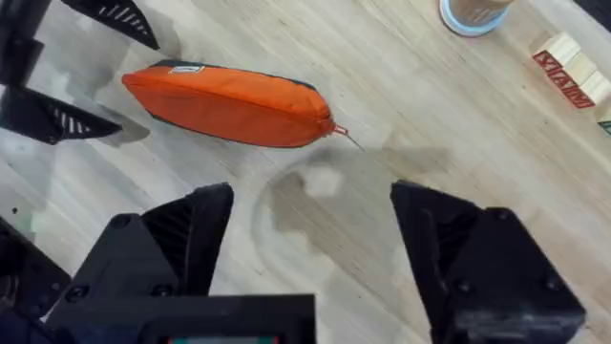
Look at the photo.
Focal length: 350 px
1. Assess if the bag at (230, 99) is at a larger distance from the camera than the spot at (398, 114).
No.
2. How far are the bag at (230, 99) and the spot at (398, 114) from each other in millimetres?
It comes to 214 mm.
3. Can you tell if the spot at (443, 151) is more than 200 mm away from the camera?
Yes.
4. What's the additional depth of the spot at (310, 154) compared with the spot at (298, 96) in millimetres?
Just about 69 mm.
5. Check: the spot at (593, 197) nearer than 900 mm to camera?
Yes.
6. How far back from the lens is the spot at (587, 91) in millimetres?
I'd say 413 mm.
7. What's the z-distance of the spot at (29, 296) from the camera in millimetres?
The spot at (29, 296) sits about 450 mm away.
